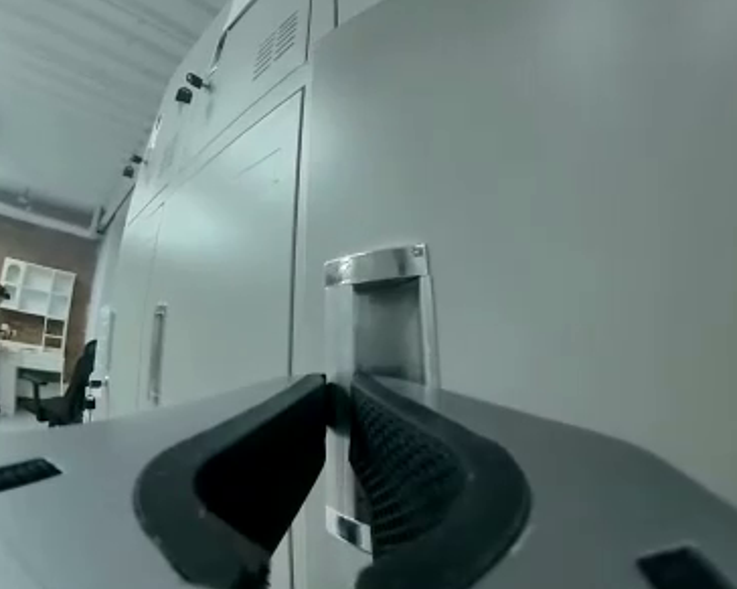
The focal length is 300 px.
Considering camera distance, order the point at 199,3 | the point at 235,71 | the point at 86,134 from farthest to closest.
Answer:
the point at 86,134 > the point at 199,3 > the point at 235,71

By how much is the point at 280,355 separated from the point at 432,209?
4.20 inches

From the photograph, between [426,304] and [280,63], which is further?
[280,63]

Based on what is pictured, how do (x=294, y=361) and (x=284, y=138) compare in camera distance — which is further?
(x=284, y=138)

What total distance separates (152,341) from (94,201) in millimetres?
4667

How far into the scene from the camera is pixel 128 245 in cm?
46.2

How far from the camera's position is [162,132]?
0.460m

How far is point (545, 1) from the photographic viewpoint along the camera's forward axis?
0.299ft

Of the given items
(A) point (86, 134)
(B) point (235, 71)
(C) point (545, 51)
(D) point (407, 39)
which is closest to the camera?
(C) point (545, 51)

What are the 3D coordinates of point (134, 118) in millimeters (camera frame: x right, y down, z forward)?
(-1946, -1382, 1825)

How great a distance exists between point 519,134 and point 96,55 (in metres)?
2.572

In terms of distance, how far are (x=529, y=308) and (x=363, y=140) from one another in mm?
101

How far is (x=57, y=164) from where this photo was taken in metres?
2.175

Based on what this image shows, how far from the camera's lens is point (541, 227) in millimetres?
101

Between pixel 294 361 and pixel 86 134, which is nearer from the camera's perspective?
pixel 294 361

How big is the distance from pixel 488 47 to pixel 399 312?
123mm

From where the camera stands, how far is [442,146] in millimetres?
115

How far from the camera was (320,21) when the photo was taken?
0.605 ft

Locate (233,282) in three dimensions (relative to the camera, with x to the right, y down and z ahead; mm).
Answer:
(-92, -6, 200)

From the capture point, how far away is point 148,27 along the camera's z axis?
1089 millimetres

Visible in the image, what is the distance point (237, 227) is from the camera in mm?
207

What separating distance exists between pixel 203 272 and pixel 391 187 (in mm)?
186

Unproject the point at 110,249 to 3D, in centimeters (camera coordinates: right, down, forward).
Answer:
(-325.0, -41.7, 308.8)
